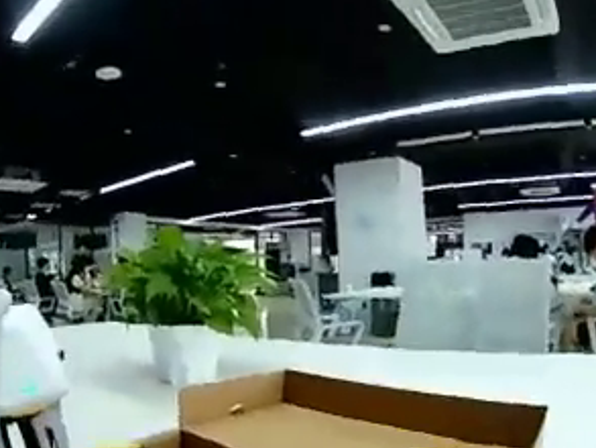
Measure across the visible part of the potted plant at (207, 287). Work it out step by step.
Actual size ≈ 25.5 cm
Opposite edges: (151, 329), (249, 256)
Size in pixels = √((249 − 151)² + (329 − 256)²) = 122 px
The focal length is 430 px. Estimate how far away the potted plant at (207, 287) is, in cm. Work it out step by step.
Distance from the camera = focal length × actual size ÷ size in pixels = 430 × 25.5 ÷ 122 = 89.9 cm
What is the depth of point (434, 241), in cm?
540.4
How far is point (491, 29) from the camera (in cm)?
226.5
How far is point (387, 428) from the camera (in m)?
0.380
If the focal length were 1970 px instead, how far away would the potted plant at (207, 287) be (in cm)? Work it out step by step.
Distance from the camera = focal length × actual size ÷ size in pixels = 1970 × 25.5 ÷ 122 = 411.8 cm
